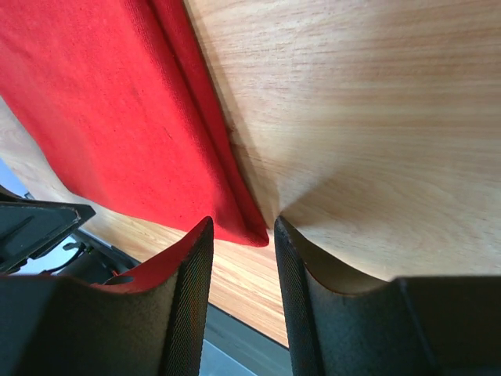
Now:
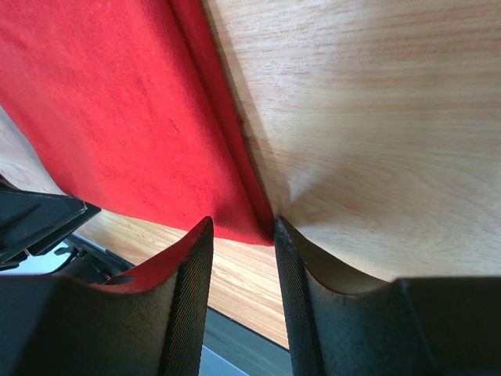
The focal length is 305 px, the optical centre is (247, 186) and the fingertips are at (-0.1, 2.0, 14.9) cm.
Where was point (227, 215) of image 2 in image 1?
[218, 218]
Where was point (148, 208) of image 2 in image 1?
[147, 209]
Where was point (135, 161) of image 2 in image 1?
[134, 165]
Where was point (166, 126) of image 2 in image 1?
[160, 133]
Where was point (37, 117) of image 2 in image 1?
[44, 120]
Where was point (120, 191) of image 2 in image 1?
[121, 192]
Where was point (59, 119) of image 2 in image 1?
[64, 123]
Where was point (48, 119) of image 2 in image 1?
[54, 123]
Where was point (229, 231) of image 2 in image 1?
[222, 233]
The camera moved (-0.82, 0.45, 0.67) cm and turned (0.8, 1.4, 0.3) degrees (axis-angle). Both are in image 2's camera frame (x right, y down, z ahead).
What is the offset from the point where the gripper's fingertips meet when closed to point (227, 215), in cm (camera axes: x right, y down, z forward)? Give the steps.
In image 1: (218, 218)
Lens distortion: small
Corrected for the turn = (218, 218) rotated by (-0.8, -1.4, -0.3) degrees = (211, 223)
Parallax in x = 211 - 227 = -16 px
Pixels from centre = 211 - 247 = -36 px
Depth = (focal length · move right - pixels from centre · move ahead) / parallax = (305 · (-0.82) - (-36) · 0.67) / (-16) = (-250.1 - (-24.12)) / (-16) = -225.98 / (-16) = 14.1 cm
Right of the camera = (x - centre x) · depth / focal length = (227 - 247) · 14.1 / 305 = -0.9 cm
Down from the camera = (y - centre y) · depth / focal length = (215 - 186) · 14.1 / 305 = 1.3 cm
Offset = (right, down, depth) - fingertips = (-0.9, 1.3, 14.1) - (-0.1, 2.0, 14.9) = (-0.8, -0.7, -0.8) cm
Between the fingers? maybe
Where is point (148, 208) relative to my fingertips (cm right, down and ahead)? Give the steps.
In image 1: (147, 209)
Lens distortion: small
Corrected for the turn = (147, 209) rotated by (-0.8, -1.4, -0.3) degrees = (139, 214)
Parallax in x = 139 - 148 = -9 px, too small to triangulate
Depth by eye ≈ 18.9 cm
Right of the camera = (x - centre x) · depth / focal length = (148 - 247) · 18.9 / 305 = -6.1 cm
Down from the camera = (y - centre y) · depth / focal length = (208 - 186) · 18.9 / 305 = 1.4 cm
Offset = (right, down, depth) - fingertips = (-6.1, 1.4, 18.9) - (-0.1, 2.0, 14.9) = (-6.0, -0.6, 4.0) cm
Between the fingers? no
